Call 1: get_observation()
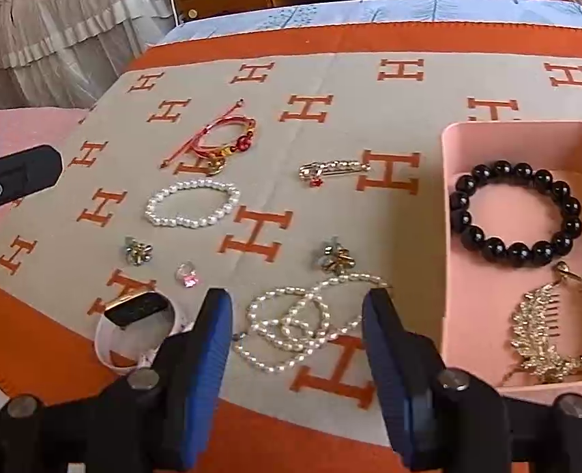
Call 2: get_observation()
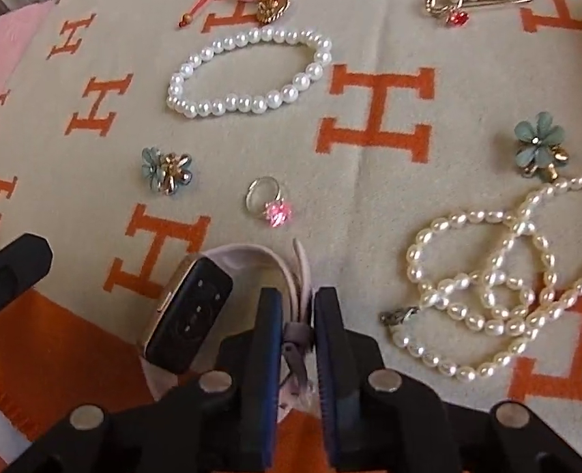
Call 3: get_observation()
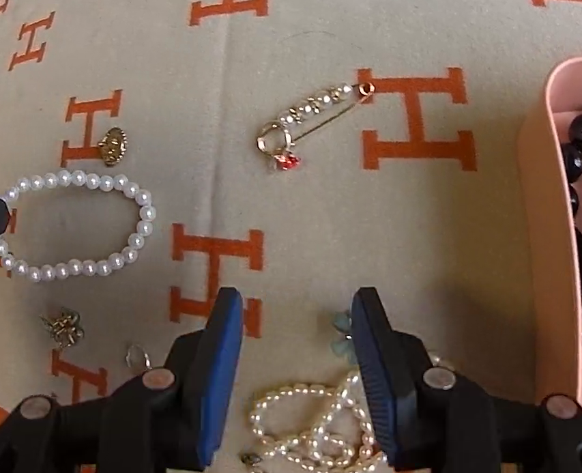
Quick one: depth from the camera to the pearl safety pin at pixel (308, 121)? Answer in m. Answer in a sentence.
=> The pearl safety pin at pixel (308, 121) sits 0.172 m from the camera.
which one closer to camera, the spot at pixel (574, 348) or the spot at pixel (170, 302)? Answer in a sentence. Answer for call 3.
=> Weighing the spot at pixel (574, 348) against the spot at pixel (170, 302) for camera distance, the nearer is the spot at pixel (574, 348).
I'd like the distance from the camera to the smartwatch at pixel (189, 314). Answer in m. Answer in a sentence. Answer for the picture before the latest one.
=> Relative to the camera, the smartwatch at pixel (189, 314) sits at a depth of 0.143 m.
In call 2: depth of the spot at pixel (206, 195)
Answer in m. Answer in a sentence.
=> From where the picture was taken, the spot at pixel (206, 195) is about 0.178 m away.
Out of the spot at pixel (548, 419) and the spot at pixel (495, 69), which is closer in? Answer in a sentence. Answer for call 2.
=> Comparing the spot at pixel (548, 419) and the spot at pixel (495, 69), the smaller distance from the camera belongs to the spot at pixel (548, 419).
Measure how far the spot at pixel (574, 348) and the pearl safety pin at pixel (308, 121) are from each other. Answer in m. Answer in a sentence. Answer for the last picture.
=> The 3D distance between the spot at pixel (574, 348) and the pearl safety pin at pixel (308, 121) comes to 0.133 m.
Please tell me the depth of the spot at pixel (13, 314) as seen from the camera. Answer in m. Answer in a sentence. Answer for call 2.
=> The camera is separated from the spot at pixel (13, 314) by 0.205 m.
